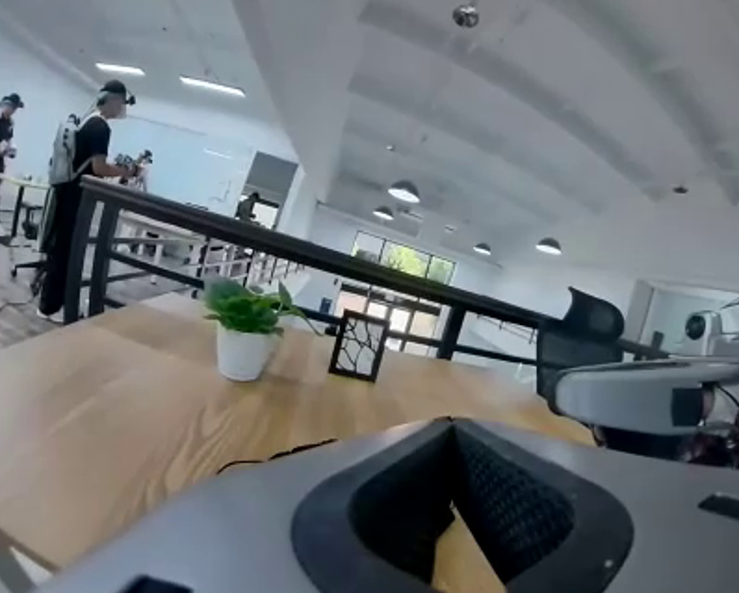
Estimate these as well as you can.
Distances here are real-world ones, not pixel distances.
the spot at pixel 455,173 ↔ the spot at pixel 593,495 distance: 5.51 m
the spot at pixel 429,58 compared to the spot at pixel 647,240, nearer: the spot at pixel 429,58
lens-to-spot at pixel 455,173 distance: 4.79 m
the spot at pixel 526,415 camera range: 0.62 m
